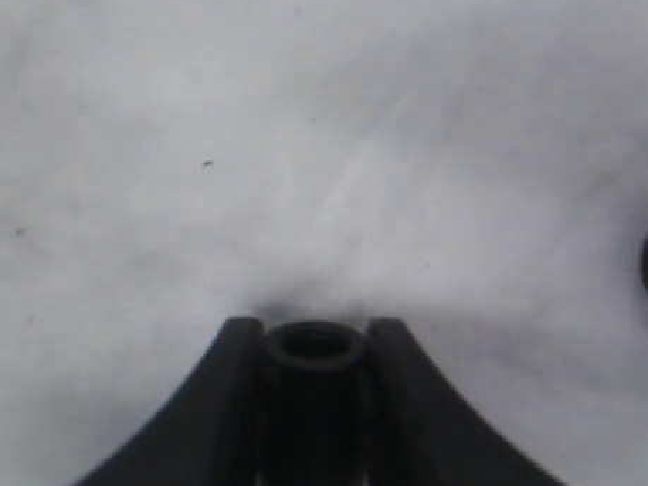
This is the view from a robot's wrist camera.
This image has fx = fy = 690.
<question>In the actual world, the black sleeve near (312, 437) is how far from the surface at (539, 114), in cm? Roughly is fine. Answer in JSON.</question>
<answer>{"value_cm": 7}</answer>
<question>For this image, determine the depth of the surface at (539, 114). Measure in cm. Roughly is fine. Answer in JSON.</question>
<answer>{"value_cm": 13}</answer>
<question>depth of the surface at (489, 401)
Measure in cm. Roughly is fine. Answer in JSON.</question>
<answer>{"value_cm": 14}</answer>
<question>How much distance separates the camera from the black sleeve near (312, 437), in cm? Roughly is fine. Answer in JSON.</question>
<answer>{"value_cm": 11}</answer>
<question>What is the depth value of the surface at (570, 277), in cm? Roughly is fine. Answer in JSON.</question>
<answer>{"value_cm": 13}</answer>
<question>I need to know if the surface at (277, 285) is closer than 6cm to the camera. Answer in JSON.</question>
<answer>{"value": false}</answer>
